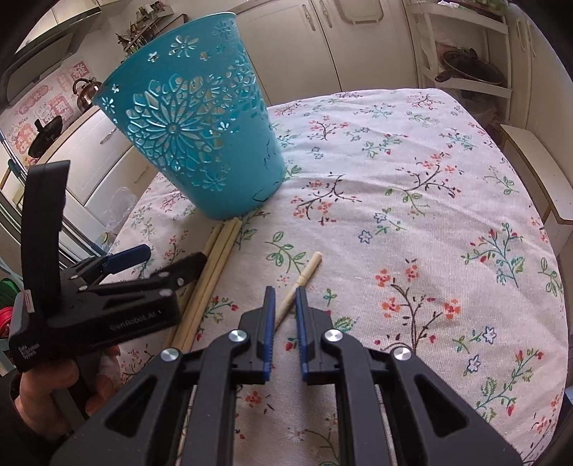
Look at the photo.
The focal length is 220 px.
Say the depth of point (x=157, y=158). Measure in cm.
13.5
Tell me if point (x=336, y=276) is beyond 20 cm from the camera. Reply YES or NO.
NO.
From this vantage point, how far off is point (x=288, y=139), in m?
0.244
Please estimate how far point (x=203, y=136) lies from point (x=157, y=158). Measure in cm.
4.3
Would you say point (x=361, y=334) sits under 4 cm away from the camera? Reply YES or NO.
NO.
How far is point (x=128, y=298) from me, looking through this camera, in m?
0.096
